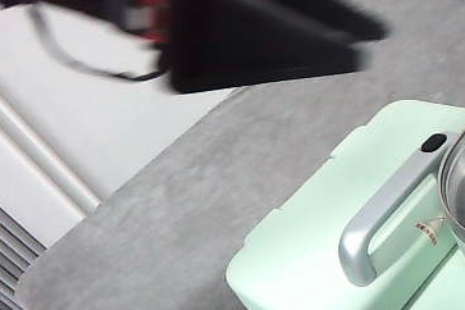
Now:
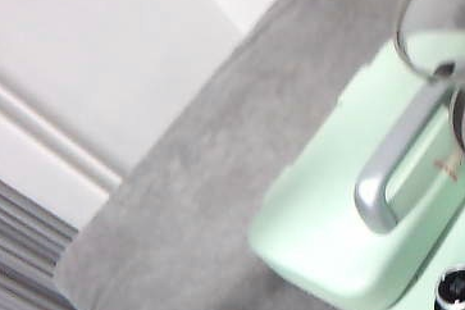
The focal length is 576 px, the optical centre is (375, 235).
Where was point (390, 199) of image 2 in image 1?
[371, 253]
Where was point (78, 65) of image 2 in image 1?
[75, 84]
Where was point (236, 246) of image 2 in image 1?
[210, 280]
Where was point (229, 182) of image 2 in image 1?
[212, 217]
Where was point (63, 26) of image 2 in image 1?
[67, 45]
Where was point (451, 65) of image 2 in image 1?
[442, 137]
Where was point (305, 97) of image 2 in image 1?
[297, 146]
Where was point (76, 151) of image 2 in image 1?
[57, 167]
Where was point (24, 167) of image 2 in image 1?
[2, 175]
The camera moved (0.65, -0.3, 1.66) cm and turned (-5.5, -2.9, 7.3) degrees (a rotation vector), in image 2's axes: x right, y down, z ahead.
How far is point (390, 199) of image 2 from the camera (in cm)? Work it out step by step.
Same point in image 1: (371, 253)
Lens distortion: small
Without the rotation = (371, 253) rotated by (5.5, 2.9, -7.3) degrees = (399, 196)
Shift in x = 399 - 390 = 9 px, too small to triangulate
Depth by eye ≈ 39.7 cm
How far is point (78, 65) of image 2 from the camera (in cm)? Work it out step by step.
Same point in image 1: (75, 84)
Lens distortion: small
Without the rotation = (75, 84) rotated by (5.5, 2.9, -7.3) degrees = (84, 66)
Shift in x = 84 - 78 = 6 px, too small to triangulate
Depth by eye ≈ 141.0 cm
